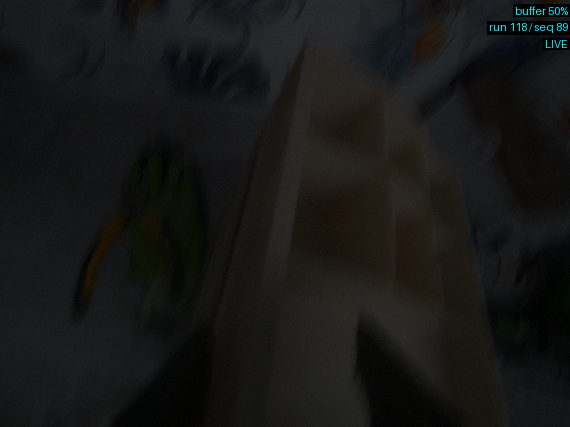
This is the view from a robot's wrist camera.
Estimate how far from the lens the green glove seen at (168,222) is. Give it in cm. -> 32.0cm
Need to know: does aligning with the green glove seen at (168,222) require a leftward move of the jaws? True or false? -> true
